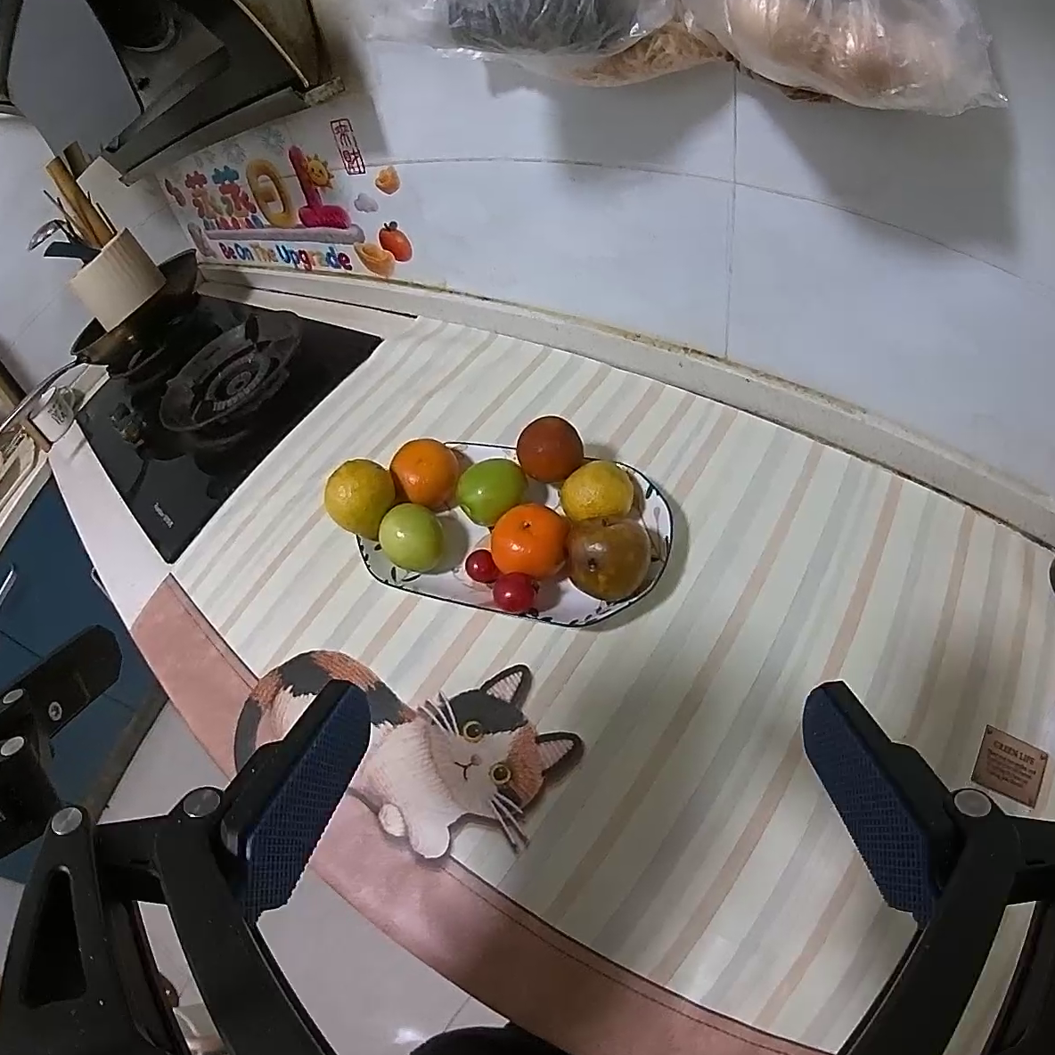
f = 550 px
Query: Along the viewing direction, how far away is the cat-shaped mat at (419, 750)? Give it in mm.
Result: 382 mm
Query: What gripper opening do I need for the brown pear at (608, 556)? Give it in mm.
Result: 59 mm
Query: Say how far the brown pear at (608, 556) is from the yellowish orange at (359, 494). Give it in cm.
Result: 21.1 cm
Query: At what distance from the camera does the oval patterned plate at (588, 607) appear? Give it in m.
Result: 0.420 m
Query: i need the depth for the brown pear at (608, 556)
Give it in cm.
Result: 37.6 cm
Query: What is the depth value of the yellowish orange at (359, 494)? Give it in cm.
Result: 42.5 cm
